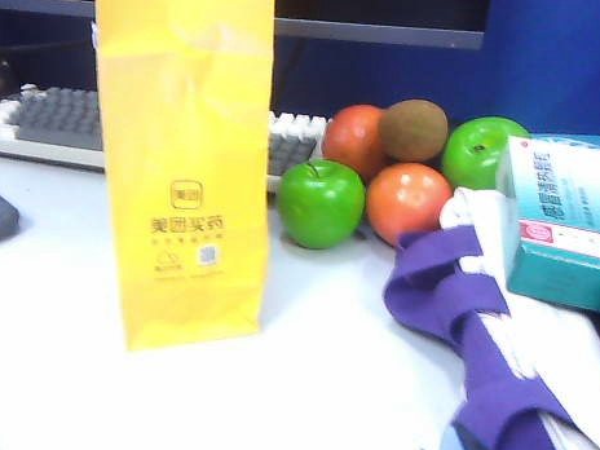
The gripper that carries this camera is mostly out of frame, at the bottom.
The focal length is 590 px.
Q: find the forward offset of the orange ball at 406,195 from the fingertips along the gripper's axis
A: Roughly 37.3 cm.
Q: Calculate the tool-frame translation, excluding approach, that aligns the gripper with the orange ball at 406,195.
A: Right 11.4 cm, then down 17.6 cm.
